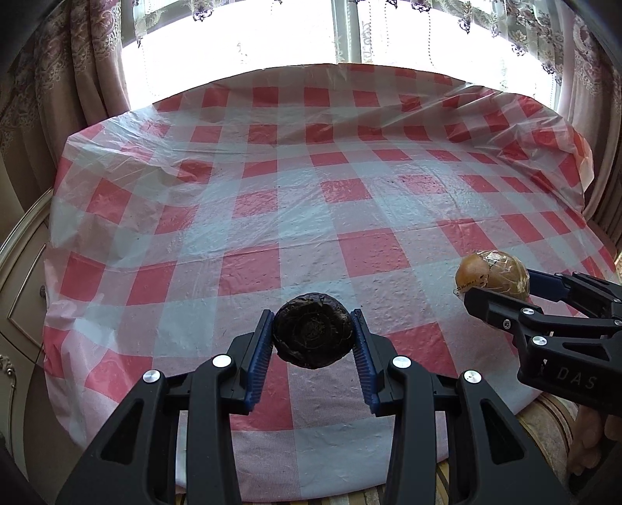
How far is it from the wrapped fruit at (491, 274) over to the dark wrinkled round fruit at (313, 335)? I need it in metres. Just the number. 0.114
Report the point-to-point distance between the red-and-white checked plastic cloth at (311, 202) and point (289, 148). I need it in metres. Just the number. 0.198
need distance point (476, 145) to point (257, 298)
I need it in metres. Just the number. 0.575
Where along the depth axis is the red-and-white checked plastic cloth at (311, 202), counting from the camera? I need it in metres. Just the number. 0.282
Please tell me the depth of the wrapped fruit at (491, 274) as seen from the camera. I need it in metres. Just the number. 0.118
What depth does the camera see point (300, 426) at? I need it in metres. Just the number. 0.120
